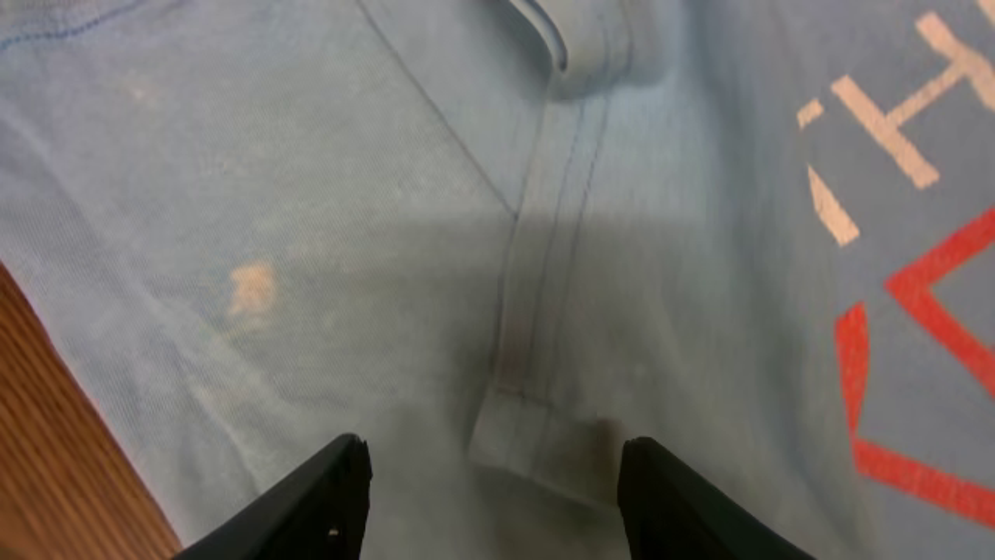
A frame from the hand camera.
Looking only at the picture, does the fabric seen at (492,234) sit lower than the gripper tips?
No.
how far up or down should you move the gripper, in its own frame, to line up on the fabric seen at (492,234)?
2.8 cm up.
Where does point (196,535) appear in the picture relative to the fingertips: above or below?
Below.
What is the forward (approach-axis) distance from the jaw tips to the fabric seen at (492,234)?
Approx. 4.9 cm.
